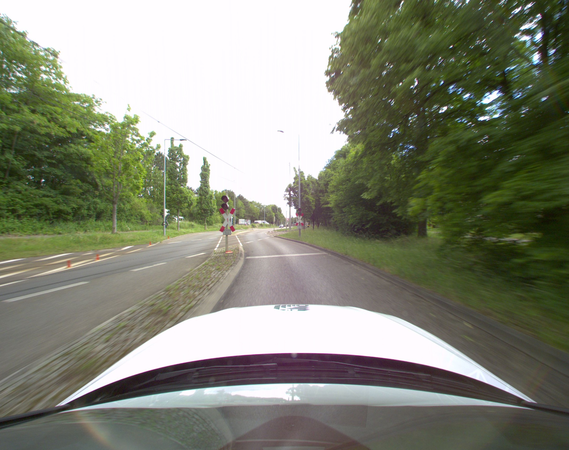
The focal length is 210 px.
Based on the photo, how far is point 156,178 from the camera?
3745cm

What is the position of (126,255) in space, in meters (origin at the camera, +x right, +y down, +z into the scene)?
(-8.59, 1.64, 11.29)

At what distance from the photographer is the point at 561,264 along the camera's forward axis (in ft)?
9.10

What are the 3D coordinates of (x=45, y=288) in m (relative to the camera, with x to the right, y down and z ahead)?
(-6.19, 1.63, 5.42)

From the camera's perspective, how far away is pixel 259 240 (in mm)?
20266

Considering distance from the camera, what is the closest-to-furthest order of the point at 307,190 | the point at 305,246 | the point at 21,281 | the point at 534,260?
the point at 534,260 → the point at 21,281 → the point at 305,246 → the point at 307,190

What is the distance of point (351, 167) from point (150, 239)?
57.2 feet

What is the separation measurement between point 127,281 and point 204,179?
117 feet

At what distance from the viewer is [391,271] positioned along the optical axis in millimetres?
5799

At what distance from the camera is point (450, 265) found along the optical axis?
17.7 ft

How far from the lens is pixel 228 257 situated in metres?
9.30

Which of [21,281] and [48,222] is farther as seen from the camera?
[48,222]

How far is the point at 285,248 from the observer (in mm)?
13071

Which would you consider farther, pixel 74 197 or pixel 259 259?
pixel 74 197

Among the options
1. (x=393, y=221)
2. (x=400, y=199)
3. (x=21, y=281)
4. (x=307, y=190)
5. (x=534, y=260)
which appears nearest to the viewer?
(x=534, y=260)

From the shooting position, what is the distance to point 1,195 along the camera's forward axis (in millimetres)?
13686

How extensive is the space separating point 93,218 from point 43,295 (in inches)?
835

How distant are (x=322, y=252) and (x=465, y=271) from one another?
621 centimetres

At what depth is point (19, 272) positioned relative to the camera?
728cm

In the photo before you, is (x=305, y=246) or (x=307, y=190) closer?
(x=305, y=246)

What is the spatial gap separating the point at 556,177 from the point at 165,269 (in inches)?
381

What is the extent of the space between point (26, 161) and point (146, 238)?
377 inches

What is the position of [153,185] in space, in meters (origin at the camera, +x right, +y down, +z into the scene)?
(-24.00, -6.61, 37.87)
